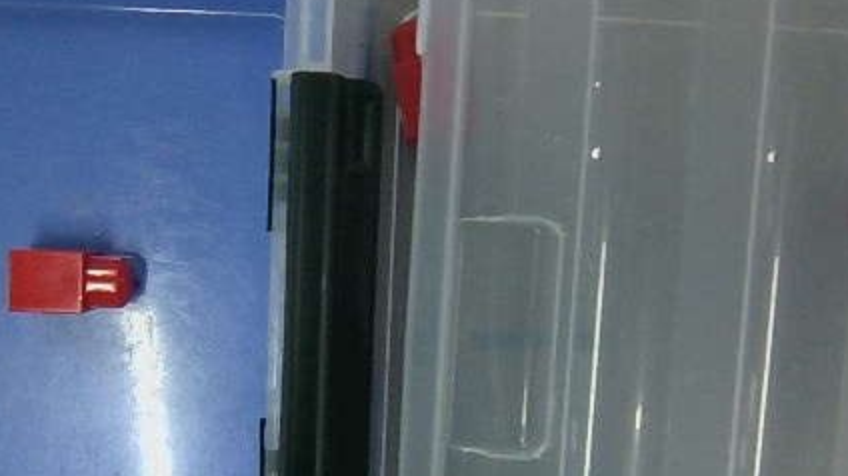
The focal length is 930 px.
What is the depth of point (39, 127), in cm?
48.0
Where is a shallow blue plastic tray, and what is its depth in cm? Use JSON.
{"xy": [7, 95], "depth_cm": 47.8}
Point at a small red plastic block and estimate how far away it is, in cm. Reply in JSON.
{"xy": [51, 281], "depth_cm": 45.4}
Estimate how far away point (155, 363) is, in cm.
49.2
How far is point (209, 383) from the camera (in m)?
0.493
